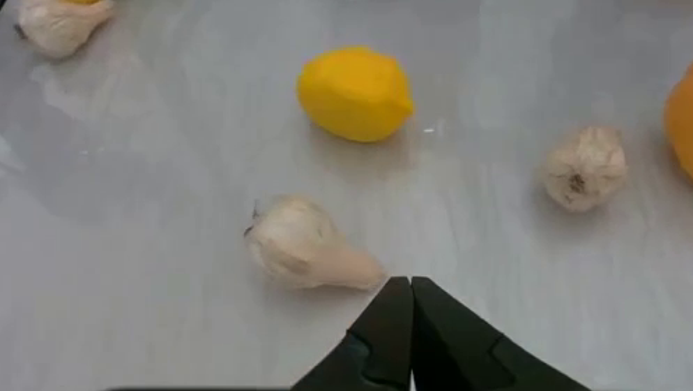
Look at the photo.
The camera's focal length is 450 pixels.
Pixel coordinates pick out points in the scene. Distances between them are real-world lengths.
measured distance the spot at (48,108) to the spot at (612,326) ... 35.9 centimetres.
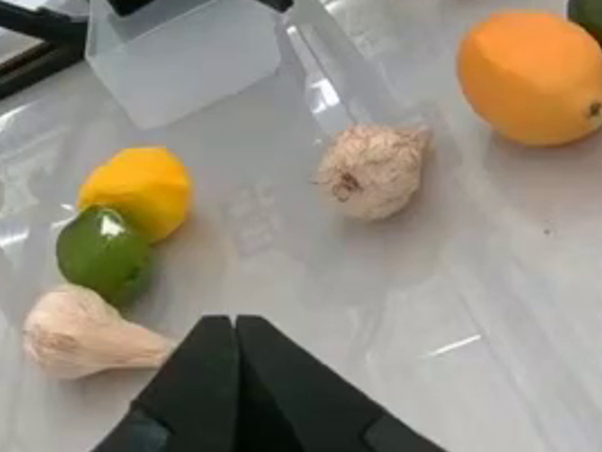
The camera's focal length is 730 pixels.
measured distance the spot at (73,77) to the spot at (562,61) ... 47.2 centimetres.
